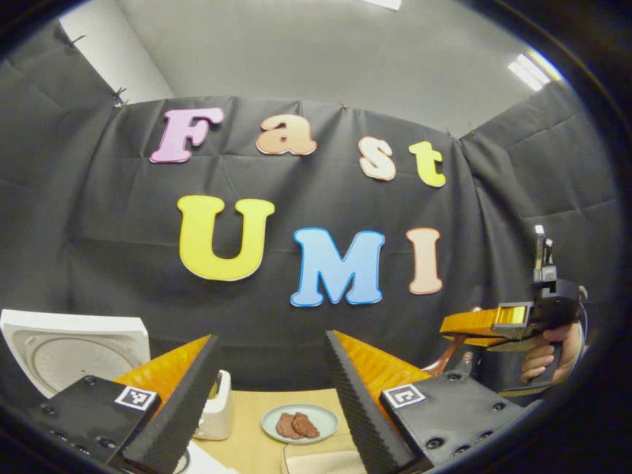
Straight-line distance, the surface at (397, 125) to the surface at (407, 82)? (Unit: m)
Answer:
Close to 1.438 metres.
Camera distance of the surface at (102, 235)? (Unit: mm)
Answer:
627 millimetres or so.
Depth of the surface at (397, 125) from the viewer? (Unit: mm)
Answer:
I'd estimate 1074 millimetres.
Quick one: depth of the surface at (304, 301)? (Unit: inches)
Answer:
Around 32.5 inches.
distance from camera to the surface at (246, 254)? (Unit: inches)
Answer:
31.3 inches from the camera.
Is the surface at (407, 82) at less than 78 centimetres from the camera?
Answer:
no
